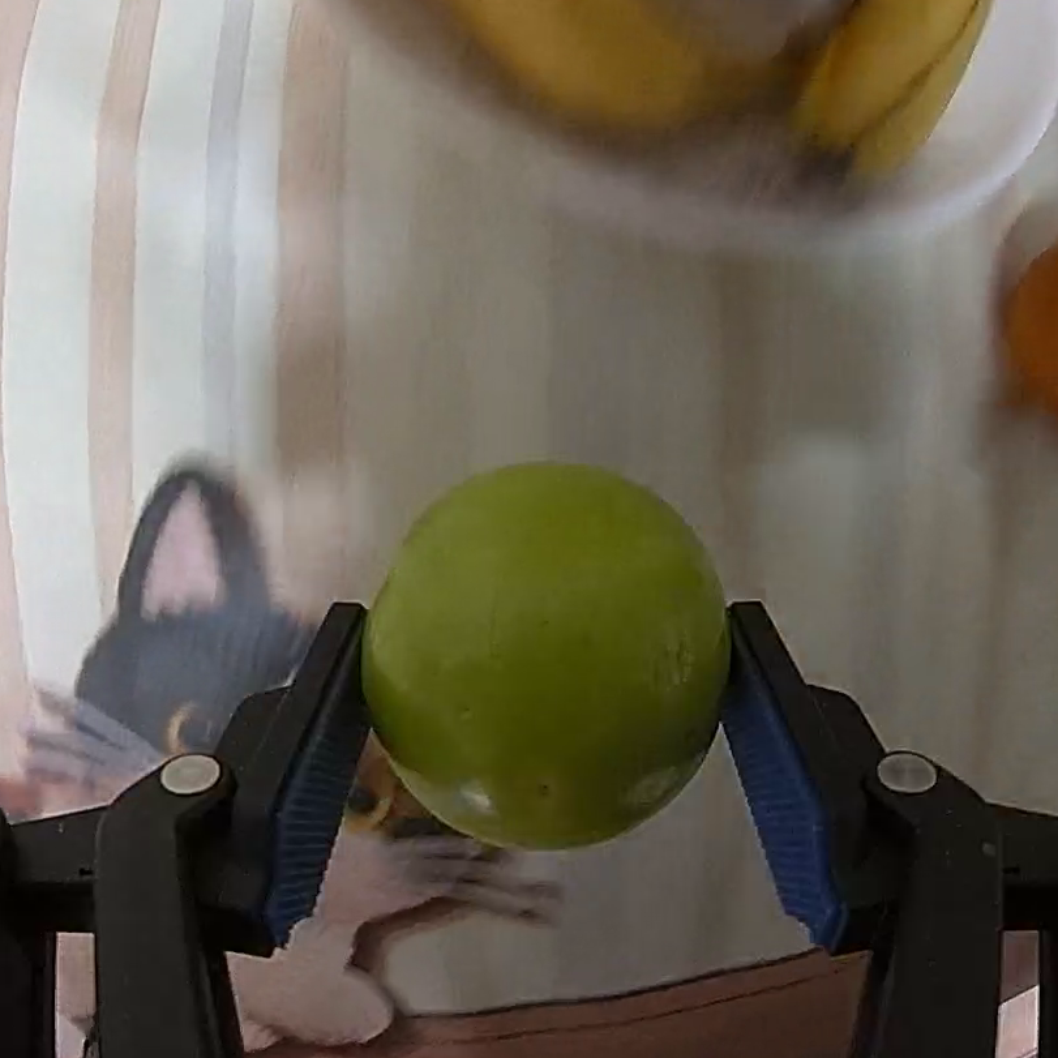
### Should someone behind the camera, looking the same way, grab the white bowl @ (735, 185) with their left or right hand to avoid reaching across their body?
right

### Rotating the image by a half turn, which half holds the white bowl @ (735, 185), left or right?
left

